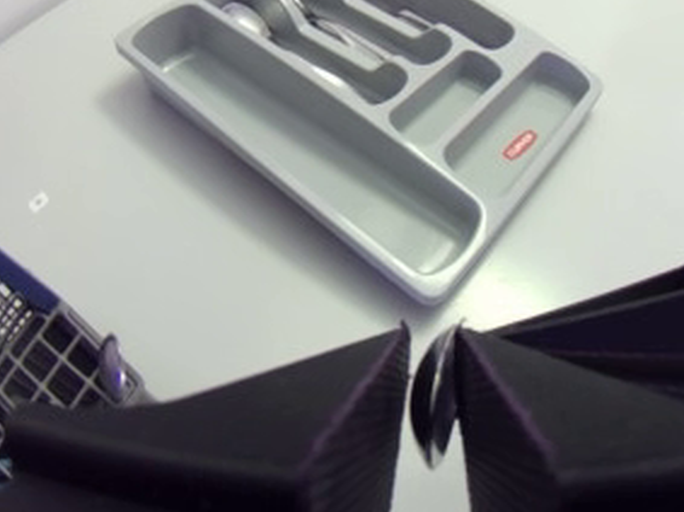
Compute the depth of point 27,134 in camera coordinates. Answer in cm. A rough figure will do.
46
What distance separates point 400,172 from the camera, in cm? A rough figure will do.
41
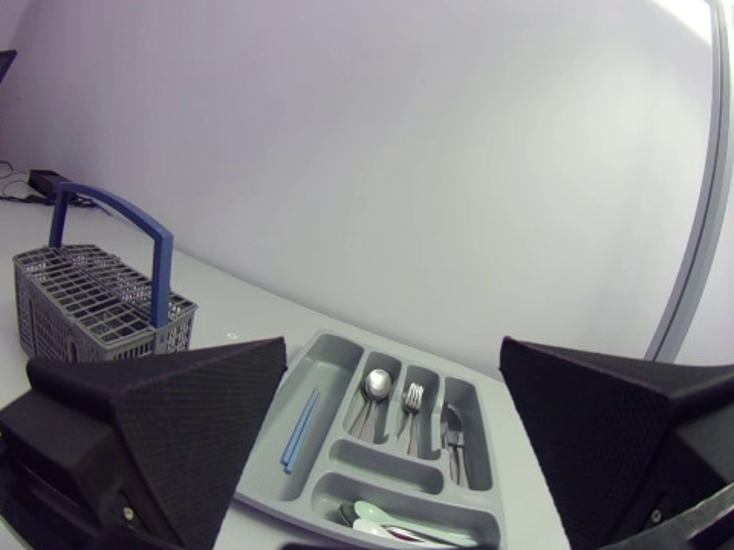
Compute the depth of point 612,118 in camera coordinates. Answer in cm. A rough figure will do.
63
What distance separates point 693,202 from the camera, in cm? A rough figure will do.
62
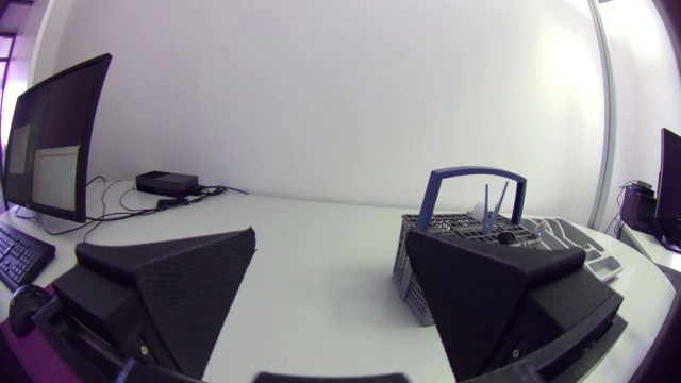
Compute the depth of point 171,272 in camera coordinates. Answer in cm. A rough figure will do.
5
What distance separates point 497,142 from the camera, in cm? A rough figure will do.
74
